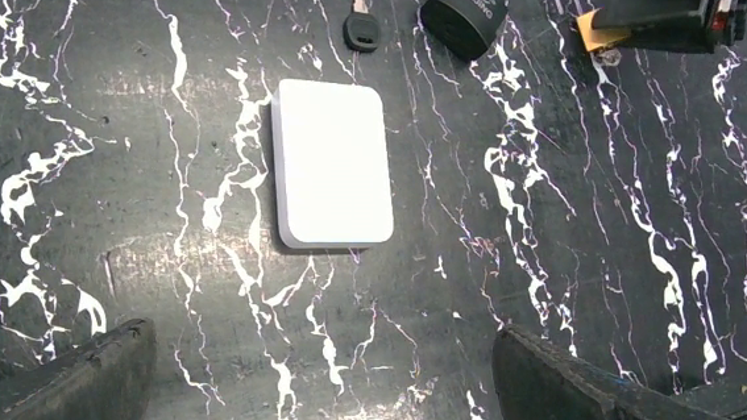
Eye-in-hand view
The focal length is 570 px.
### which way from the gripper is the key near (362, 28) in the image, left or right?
right

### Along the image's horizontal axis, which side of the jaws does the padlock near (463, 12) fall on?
right

